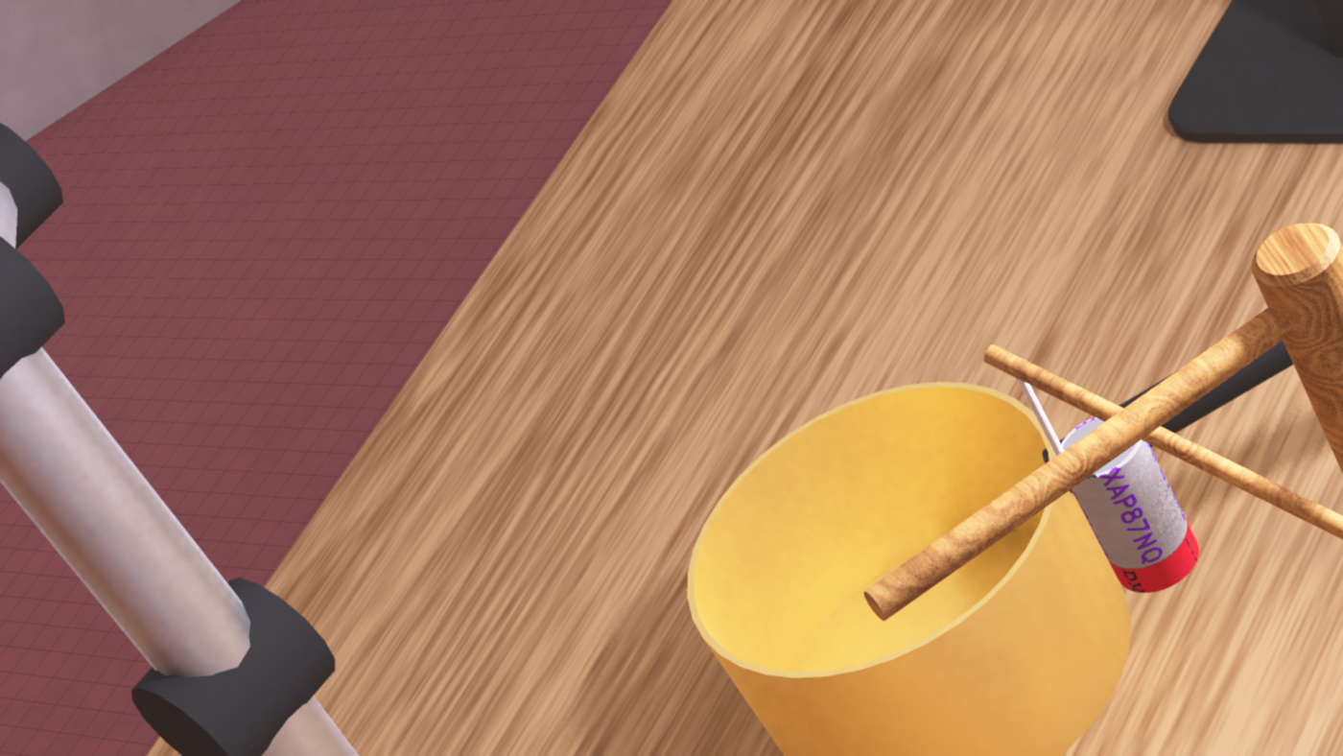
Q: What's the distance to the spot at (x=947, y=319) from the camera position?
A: 1.60 meters
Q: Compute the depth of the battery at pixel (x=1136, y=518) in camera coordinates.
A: 0.93 meters
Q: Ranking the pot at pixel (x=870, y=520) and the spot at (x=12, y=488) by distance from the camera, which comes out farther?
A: The pot at pixel (x=870, y=520)
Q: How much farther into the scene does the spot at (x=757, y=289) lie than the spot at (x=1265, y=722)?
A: 0.38 meters
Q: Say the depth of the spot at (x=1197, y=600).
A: 1.38 meters
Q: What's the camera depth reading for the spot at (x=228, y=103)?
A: 4.09 meters
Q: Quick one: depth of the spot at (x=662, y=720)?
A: 1.47 meters
